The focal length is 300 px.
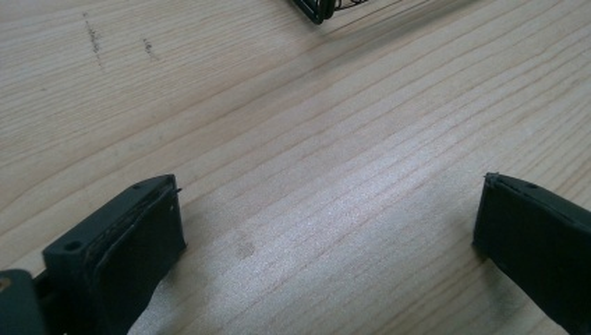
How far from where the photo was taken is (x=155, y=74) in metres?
0.128

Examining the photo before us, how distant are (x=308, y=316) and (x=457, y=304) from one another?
4.4 cm

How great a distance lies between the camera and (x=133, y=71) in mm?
129

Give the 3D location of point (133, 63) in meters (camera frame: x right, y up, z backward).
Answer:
(-0.071, 0.045, -0.131)

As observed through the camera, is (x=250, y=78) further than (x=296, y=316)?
Yes

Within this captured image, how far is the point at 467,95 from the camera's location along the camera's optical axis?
12.3 cm

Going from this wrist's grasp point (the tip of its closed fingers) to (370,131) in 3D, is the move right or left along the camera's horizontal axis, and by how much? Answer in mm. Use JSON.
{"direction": "right", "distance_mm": 19}

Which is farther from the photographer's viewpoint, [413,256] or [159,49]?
[159,49]

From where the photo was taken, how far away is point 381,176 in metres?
0.107

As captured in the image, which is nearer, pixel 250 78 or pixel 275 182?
pixel 275 182

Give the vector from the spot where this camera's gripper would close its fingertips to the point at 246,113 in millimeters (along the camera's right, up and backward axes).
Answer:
(-29, 29, -6)

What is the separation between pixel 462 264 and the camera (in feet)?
0.309

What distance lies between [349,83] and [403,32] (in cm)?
4.1

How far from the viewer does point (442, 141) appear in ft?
0.373

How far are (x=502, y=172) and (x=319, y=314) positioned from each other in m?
0.081

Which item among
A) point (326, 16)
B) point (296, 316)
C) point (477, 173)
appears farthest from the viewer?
point (326, 16)

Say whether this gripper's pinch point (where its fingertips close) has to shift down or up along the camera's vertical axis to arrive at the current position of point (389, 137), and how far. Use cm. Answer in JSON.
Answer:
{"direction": "up", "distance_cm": 1.9}

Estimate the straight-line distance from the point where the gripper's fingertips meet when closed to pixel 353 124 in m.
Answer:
0.027

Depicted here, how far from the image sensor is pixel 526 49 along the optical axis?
13.4 centimetres

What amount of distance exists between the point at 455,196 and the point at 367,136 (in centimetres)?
3.7

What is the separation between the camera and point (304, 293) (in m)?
0.090

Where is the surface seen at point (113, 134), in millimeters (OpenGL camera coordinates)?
(-69, 13, -115)

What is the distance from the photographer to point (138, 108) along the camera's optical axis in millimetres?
120

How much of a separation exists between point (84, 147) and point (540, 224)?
0.468 ft

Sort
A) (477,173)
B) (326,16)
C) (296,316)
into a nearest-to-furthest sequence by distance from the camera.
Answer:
(296,316)
(477,173)
(326,16)

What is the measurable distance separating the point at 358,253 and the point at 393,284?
0.53 inches

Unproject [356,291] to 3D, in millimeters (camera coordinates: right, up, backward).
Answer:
(18, -37, -91)
